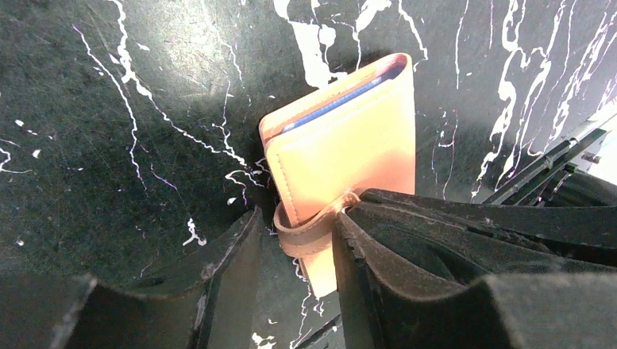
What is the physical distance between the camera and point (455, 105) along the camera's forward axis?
0.203 meters

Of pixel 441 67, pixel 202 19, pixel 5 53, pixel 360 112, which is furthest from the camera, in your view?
pixel 441 67

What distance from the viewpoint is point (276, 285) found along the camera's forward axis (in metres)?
0.182

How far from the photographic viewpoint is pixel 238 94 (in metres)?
0.119

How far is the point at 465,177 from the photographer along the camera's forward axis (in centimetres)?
25.6

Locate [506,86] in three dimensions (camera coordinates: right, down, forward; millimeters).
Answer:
(131, -58, 229)

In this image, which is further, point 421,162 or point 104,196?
point 421,162

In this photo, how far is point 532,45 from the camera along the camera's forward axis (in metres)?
0.224

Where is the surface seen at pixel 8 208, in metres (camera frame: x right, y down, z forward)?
(-0.084, 0.009, 0.093)

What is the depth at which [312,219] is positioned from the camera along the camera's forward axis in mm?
143

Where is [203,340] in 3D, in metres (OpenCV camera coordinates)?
(-0.020, 0.031, 0.063)

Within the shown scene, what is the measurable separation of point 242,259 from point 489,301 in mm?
78

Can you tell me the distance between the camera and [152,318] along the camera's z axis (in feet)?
0.153

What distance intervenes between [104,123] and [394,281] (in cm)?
9.0

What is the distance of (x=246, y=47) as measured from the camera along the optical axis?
11.3 cm

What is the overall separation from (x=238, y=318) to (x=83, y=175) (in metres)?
0.063

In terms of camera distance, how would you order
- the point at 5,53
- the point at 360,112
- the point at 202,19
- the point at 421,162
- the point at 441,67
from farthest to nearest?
the point at 421,162 → the point at 441,67 → the point at 360,112 → the point at 202,19 → the point at 5,53

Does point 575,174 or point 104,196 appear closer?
point 104,196

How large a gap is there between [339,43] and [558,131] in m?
0.298

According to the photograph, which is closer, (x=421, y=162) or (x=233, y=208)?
(x=233, y=208)

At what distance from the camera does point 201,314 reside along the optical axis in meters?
0.062

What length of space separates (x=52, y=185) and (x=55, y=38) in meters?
0.041

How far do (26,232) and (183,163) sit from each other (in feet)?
0.162
